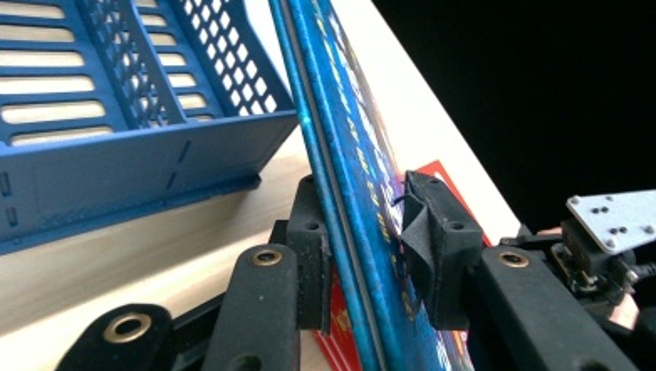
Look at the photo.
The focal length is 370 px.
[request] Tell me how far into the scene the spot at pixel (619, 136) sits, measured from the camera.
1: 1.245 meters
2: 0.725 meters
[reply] 2: 0.725 meters
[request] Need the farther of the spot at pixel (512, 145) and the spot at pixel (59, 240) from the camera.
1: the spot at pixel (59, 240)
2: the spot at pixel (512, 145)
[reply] 2: the spot at pixel (512, 145)
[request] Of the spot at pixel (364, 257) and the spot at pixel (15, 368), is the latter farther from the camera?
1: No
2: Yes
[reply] 2: Yes
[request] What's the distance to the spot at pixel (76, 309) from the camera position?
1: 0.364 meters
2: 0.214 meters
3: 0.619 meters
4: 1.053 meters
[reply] 2: 0.214 meters
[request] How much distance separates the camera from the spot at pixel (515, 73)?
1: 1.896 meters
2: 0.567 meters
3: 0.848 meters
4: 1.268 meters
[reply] 3: 0.848 meters
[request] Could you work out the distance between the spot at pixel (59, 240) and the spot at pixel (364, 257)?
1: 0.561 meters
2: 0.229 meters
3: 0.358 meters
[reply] 2: 0.229 meters
